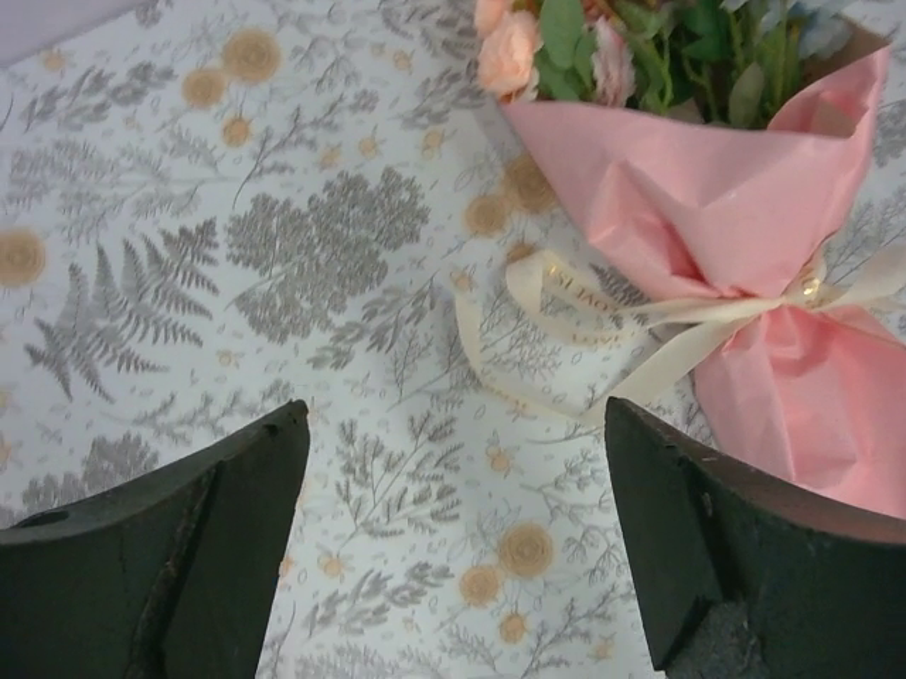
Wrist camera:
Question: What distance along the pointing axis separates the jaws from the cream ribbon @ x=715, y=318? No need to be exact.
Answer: 16 cm.

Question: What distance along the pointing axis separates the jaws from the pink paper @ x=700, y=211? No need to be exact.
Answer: 17 cm.

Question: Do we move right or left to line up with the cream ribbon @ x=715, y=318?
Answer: Right.

